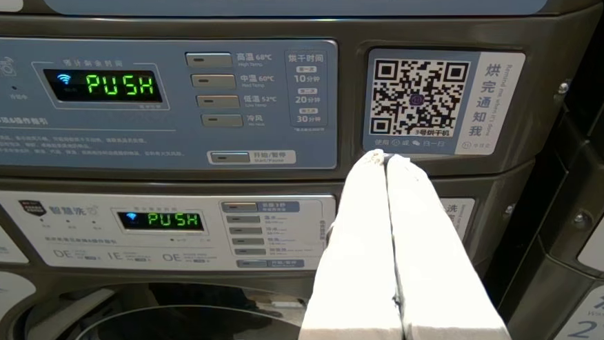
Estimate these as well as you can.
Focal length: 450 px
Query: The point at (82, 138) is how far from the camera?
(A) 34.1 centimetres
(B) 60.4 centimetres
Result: A
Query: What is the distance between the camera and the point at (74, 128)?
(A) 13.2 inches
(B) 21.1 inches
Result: A
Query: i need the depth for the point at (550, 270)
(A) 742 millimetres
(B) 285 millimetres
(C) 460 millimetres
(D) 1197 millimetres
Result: C
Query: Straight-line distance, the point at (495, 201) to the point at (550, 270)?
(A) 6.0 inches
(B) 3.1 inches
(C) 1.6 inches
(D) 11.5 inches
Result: A
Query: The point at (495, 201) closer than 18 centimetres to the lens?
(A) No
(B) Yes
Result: A
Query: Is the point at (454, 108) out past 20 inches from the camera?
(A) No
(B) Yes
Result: A
